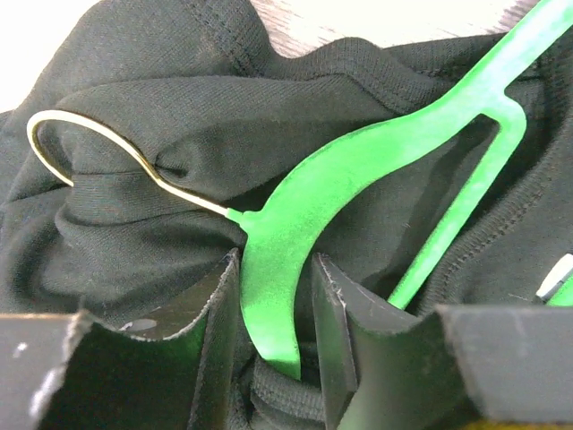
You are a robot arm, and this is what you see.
Does the black cloth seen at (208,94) appear on the right-hand side relative to the gripper? Format: JSON
Answer: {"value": false}
how far forward must the claw go to be level with the black cloth
Answer in centimetres. Format: JSON
Answer: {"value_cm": 1.3}
